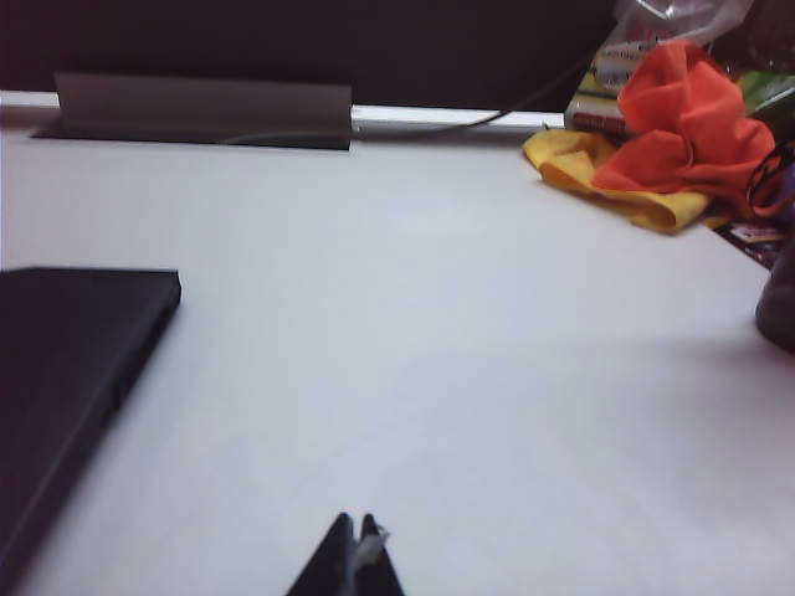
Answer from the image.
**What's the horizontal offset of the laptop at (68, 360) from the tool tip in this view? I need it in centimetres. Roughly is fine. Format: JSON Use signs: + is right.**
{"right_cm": -17}

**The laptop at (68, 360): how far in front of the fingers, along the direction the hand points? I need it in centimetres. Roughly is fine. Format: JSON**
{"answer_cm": 17}

